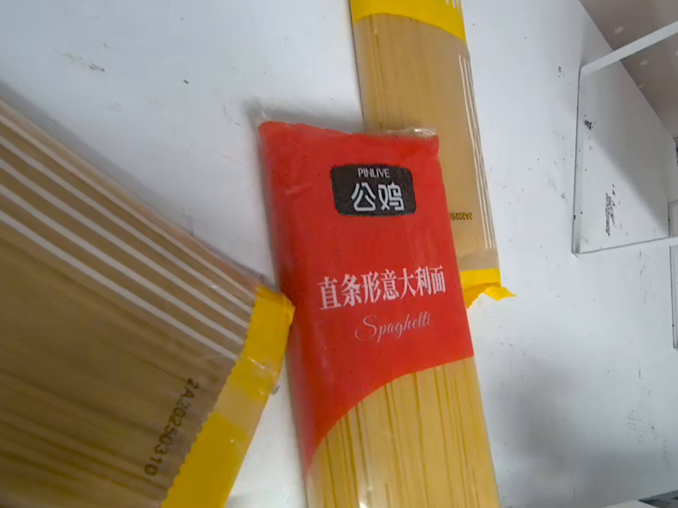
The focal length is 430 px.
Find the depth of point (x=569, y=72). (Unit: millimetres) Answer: 428 mm.
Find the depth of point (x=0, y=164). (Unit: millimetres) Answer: 118 mm.
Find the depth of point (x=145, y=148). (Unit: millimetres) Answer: 164 mm.
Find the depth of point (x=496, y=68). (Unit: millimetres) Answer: 336 mm.
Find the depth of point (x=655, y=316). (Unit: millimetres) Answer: 486 mm.
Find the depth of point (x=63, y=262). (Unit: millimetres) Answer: 121 mm.
